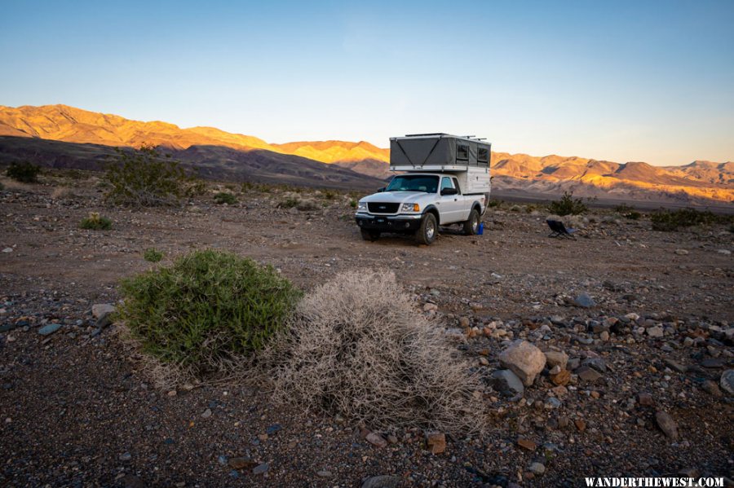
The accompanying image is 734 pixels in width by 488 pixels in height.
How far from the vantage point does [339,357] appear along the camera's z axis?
3.28 meters

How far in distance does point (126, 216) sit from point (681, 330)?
1385 cm

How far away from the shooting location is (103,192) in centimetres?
1862

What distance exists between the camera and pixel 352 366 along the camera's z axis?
3119 millimetres

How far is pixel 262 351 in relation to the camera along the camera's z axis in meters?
3.47

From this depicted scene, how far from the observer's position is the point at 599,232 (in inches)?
569

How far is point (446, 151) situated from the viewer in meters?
11.8

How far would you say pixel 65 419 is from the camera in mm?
2967

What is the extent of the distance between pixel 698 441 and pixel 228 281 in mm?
3658

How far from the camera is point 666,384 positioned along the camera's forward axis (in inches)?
140

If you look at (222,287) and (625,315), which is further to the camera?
(625,315)

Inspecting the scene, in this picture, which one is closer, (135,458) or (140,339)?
(135,458)

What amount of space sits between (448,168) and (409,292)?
6.62 meters

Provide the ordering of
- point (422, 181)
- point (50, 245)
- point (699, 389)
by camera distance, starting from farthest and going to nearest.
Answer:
point (422, 181)
point (50, 245)
point (699, 389)

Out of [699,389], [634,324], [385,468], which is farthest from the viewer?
[634,324]

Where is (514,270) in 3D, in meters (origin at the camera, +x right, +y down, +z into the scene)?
(2.81, 0.50, 8.15)

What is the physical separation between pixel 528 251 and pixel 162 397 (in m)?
9.26

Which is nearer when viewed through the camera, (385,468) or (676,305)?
(385,468)

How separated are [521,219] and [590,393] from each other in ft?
52.1

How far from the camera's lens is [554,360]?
148 inches

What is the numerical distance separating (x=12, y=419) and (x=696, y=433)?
4.78 m

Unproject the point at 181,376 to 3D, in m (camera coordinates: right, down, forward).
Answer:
(-1.50, 1.07, 3.44)

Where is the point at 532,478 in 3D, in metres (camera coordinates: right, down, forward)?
(1.01, 1.43, 2.60)
